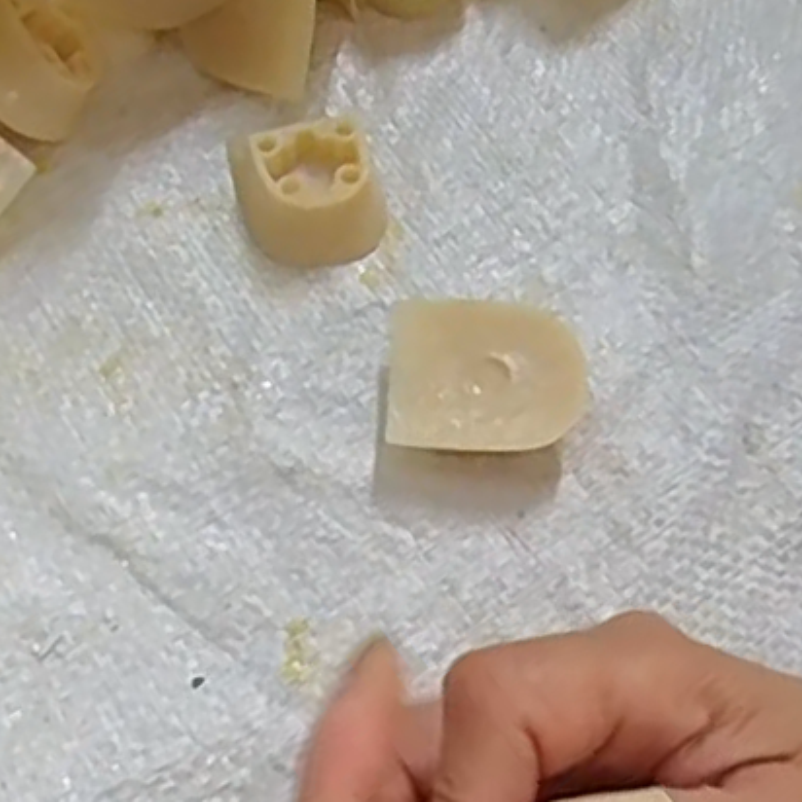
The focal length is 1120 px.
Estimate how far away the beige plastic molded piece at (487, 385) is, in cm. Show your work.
Edge pixels: (387, 375), (588, 375)
Real size ≈ 4.9 cm
Size in the image = 588 − 387 = 201 px
Depth = focal length × real size / size in the image = 1120 × 4.9 / 201 = 27.3 cm
